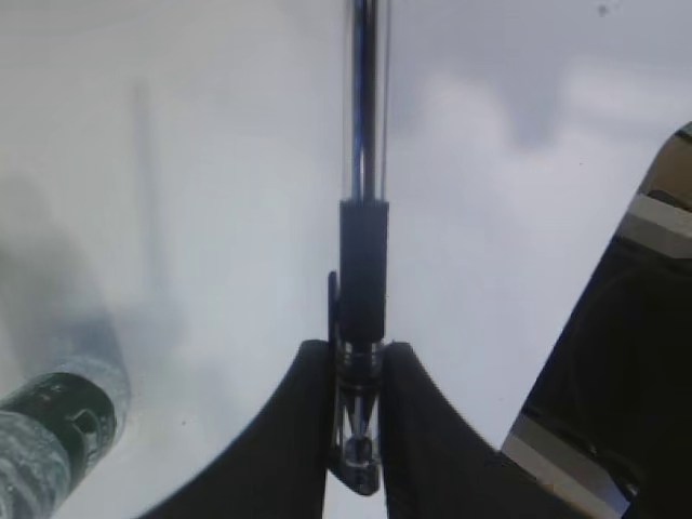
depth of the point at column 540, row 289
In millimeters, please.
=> 331
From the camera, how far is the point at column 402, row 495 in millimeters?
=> 87
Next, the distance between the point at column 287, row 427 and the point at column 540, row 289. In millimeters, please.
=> 280
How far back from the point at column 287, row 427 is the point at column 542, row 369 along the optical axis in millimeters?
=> 254
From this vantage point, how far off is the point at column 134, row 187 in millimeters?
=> 316
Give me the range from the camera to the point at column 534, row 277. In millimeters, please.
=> 330
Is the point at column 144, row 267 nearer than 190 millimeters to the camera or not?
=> no
